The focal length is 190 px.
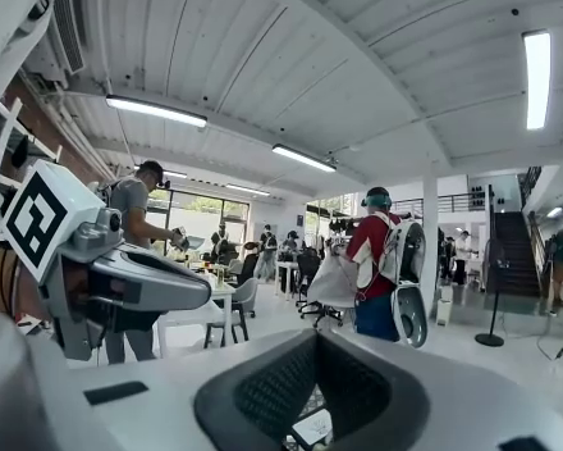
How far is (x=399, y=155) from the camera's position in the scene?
291.8cm

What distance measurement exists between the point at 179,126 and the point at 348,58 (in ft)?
8.78

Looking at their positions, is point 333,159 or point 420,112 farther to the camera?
point 333,159

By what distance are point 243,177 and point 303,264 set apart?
271.0 cm

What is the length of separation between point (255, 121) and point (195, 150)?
1743mm

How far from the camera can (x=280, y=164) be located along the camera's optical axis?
4.16 m

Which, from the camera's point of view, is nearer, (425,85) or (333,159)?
(425,85)

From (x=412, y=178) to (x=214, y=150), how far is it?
13.116 ft

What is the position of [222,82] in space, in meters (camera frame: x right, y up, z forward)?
(-0.731, 1.614, 1.953)

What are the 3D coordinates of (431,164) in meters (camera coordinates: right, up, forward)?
(2.727, 1.191, 2.830)

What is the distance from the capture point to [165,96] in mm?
2158

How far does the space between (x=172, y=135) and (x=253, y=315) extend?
3389 mm

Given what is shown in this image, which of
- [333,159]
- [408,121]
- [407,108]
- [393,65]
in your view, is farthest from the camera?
[333,159]

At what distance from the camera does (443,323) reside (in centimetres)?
216.0

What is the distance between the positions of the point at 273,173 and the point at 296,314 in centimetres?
327.3

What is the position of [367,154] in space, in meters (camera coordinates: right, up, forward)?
(1.508, 1.306, 3.132)

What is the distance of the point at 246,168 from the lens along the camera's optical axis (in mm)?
4609

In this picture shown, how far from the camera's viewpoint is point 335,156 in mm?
3468

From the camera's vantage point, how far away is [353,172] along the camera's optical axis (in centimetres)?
392.9

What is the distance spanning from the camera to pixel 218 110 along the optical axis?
248.2cm

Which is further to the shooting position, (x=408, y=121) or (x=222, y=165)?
(x=222, y=165)

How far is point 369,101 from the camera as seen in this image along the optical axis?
190.0 cm

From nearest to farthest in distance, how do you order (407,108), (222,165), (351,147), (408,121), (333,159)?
(407,108), (408,121), (351,147), (333,159), (222,165)
